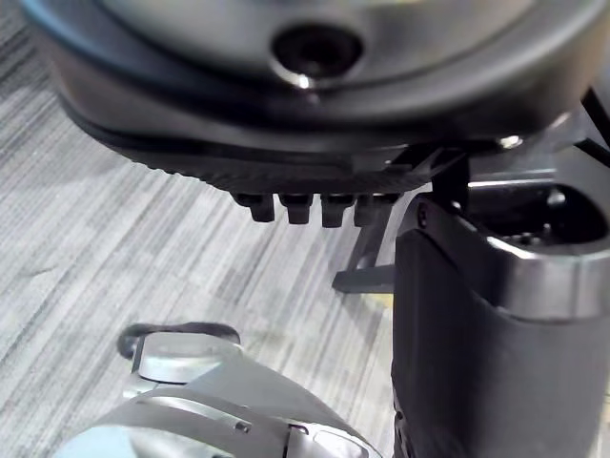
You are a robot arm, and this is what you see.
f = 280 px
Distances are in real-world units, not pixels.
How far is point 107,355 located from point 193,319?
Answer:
Estimated: 142 mm.
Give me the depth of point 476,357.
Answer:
The camera is 52 mm from point 476,357.
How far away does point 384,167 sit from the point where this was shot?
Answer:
About 62 mm from the camera.
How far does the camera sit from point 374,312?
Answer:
Around 671 mm.
